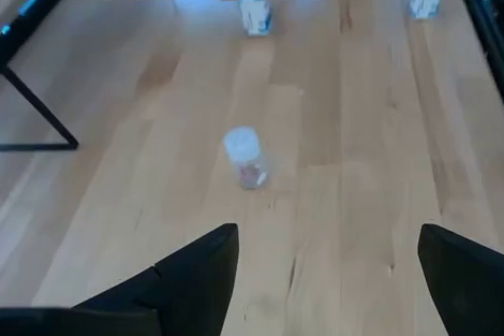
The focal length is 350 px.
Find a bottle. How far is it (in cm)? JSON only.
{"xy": [241, 140], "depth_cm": 32.6}
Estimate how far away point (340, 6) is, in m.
0.551
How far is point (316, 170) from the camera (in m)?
0.373
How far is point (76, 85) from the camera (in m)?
0.498
